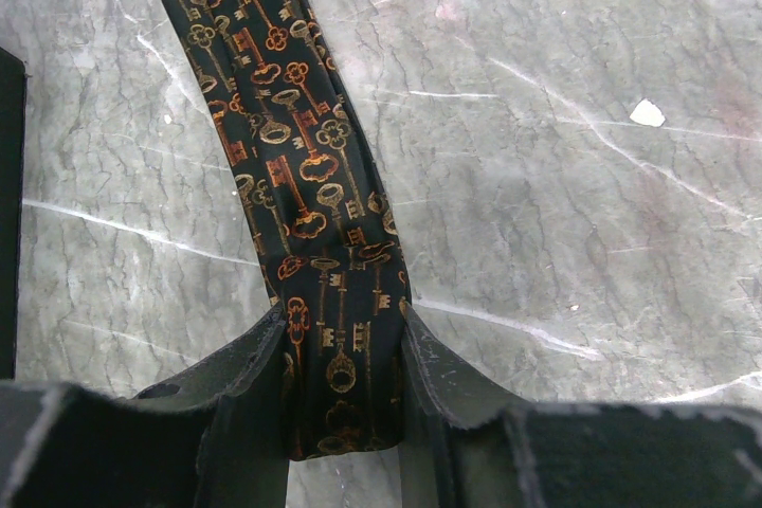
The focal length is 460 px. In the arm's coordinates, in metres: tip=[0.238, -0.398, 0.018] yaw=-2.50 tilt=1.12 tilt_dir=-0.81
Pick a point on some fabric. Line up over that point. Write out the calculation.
Fabric: pixel (312, 196)
Going straight down, the gripper lands at: (350, 310)
Gap right in the picture ≈ -0.014 m
Gap up in the picture ≈ 0.039 m
Picture right, in the arm's axes = (cos(yaw), sin(yaw)) = (cos(-2.50), sin(-2.50)) = (-0.801, -0.598)
Picture up, in the arm's axes = (-sin(yaw), cos(yaw)) = (0.598, -0.801)
Move = gap right * picture right + gap up * picture up = -0.014 * (-0.801, -0.598) + 0.039 * (0.598, -0.801) = (0.035, -0.023) m
Target = tip + move = (0.238, -0.398) + (0.035, -0.023) = (0.273, -0.421) m
Length of the move = sqrt(0.035^2 + (-0.023)^2) = 0.042 m
Lined up to begin with (within 0.02 m)? 0.042 >= 0.02, so no
